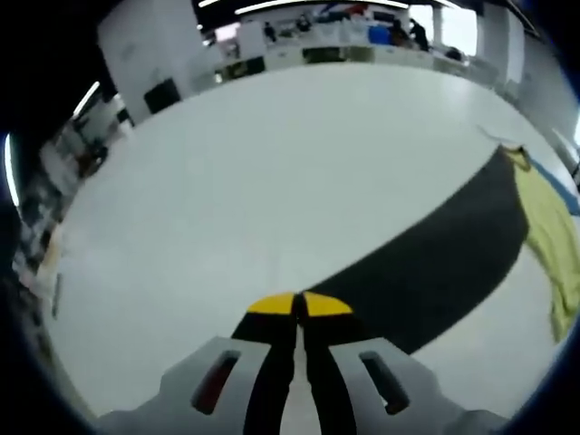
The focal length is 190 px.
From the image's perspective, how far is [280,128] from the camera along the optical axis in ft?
0.994

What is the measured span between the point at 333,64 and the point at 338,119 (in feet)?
1.701

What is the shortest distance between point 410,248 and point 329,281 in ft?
0.256

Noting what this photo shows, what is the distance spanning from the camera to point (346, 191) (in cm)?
20.0

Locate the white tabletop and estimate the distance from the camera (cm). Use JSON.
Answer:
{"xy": [272, 181], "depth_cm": 22.7}

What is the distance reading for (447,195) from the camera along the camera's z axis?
0.175 meters

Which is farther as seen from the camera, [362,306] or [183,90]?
[183,90]

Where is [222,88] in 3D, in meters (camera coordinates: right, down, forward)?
(-0.298, -0.491, 0.609)

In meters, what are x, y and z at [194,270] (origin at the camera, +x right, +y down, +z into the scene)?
(-0.106, 0.060, 0.171)

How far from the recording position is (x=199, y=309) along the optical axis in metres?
0.146

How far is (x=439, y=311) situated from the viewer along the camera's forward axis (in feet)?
0.360

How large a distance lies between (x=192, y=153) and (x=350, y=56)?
3.167 m

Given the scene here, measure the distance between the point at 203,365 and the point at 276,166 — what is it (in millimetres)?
228

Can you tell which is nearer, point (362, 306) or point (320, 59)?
point (362, 306)

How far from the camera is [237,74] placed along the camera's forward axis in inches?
111.80

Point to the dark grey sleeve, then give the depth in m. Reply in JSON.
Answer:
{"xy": [435, 258], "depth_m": 0.137}

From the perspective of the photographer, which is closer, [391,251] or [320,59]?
[391,251]

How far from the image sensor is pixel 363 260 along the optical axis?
15.3 cm

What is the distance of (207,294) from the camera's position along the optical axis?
15.5cm
